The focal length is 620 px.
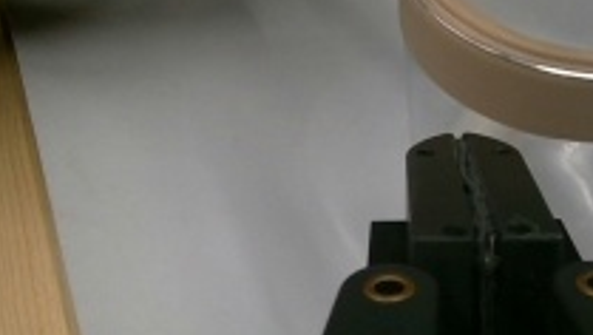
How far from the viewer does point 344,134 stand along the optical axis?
0.21 metres

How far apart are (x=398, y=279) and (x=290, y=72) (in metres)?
0.17

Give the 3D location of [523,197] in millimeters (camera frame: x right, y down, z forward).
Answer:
(32, 4, 82)

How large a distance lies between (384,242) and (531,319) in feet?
0.08

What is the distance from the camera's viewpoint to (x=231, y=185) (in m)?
0.21

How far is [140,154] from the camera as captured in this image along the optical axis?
0.741 feet

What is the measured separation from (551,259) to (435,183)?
2.2cm

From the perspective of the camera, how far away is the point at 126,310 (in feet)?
0.63

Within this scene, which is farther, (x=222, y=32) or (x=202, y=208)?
(x=222, y=32)

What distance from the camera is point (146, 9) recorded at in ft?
0.90

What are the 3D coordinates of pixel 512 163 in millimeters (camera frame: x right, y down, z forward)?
(33, -1, 92)

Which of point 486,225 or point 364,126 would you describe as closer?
point 486,225

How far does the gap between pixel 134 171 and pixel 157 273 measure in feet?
0.14

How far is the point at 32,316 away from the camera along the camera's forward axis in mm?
198

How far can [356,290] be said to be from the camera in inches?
2.79

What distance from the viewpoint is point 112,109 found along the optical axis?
241mm

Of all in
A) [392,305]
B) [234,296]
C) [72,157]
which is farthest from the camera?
[72,157]

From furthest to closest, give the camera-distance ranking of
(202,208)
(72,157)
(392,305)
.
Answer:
(72,157) → (202,208) → (392,305)

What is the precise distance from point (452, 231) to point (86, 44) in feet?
0.73

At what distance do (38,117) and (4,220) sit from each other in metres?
0.04

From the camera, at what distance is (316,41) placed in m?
0.24

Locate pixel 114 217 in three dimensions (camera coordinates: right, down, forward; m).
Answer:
(-0.057, 0.016, 0.212)

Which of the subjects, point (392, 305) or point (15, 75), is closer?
point (392, 305)
